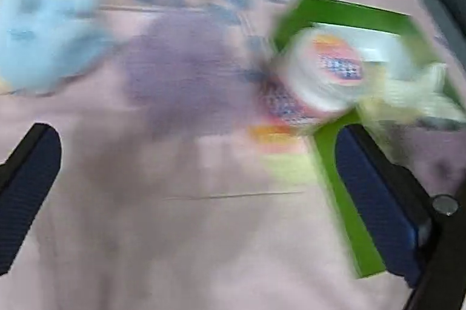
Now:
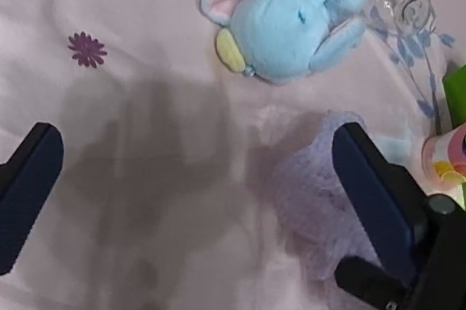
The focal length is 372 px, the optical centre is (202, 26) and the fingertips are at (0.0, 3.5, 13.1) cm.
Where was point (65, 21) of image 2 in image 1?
out of view
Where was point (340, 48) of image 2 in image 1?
[84, 48]
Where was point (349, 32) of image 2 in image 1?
[84, 33]
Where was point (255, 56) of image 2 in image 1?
[1, 77]
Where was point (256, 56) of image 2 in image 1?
[2, 76]
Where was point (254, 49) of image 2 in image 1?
out of view
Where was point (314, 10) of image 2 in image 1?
[44, 23]
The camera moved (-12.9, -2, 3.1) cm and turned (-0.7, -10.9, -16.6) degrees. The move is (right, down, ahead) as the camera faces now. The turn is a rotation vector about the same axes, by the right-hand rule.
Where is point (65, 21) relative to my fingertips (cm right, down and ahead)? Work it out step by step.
Match in image 1: out of view, so can't triangulate
Estimated depth ≈ 21.3 cm
Right of the camera ≈ -8.2 cm
Down from the camera ≈ -0.3 cm
From the fingertips = (right, down, depth) - fingertips = (-8.2, -0.3, 21.3) - (0.0, 3.5, 13.1) = (-8.2, -3.8, 8.2) cm
Between the fingers? no
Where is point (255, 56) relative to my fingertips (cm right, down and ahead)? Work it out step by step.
Match in image 1: (1, 77)
Lens distortion: too large to triangulate
Estimated depth ≈ 22.3 cm
Right of the camera = (x - centre x) × depth / focal length = (255 - 202) × 22.3 / 372 = 3.2 cm
Down from the camera = (y - centre y) × depth / focal length = (56 - 26) × 22.3 / 372 = 1.8 cm
From the fingertips = (right, down, depth) - fingertips = (3.2, 1.8, 22.3) - (0.0, 3.5, 13.1) = (3.2, -1.7, 9.2) cm
Between the fingers? no
